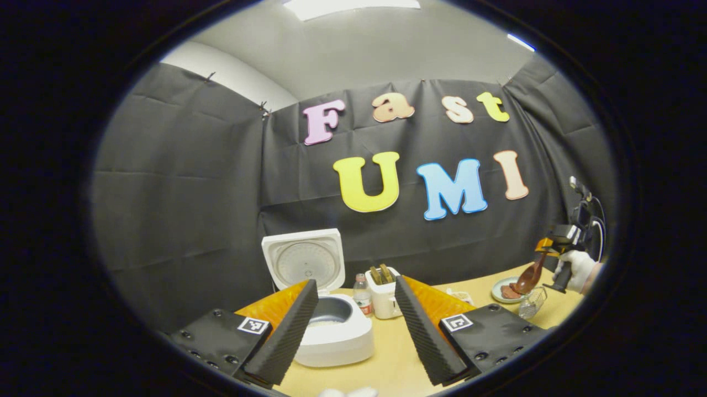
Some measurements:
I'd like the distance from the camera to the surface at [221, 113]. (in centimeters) It's about 72 cm away.
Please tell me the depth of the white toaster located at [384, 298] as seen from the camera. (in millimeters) Approximately 519 mm.
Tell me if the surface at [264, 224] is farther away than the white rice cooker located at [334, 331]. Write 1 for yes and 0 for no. 1
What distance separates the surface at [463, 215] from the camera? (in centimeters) I'd estimate 77 cm.
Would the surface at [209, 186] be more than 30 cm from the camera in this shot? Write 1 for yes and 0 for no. 1
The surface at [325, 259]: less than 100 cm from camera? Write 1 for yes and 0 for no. 1
